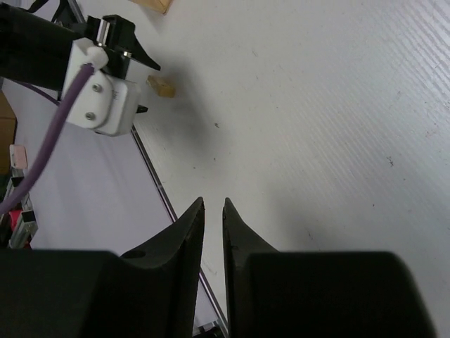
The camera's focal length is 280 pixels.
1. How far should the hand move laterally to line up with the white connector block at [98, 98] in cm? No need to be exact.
For the white connector block at [98, 98]: 8cm to the left.
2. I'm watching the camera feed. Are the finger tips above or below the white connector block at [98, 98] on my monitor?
The finger tips appear below the white connector block at [98, 98] in the image.
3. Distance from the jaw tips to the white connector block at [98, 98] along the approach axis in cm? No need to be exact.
Approximately 8cm.
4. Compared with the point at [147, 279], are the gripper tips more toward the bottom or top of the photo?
The gripper tips are nearer the top of the photo than the point at [147, 279].
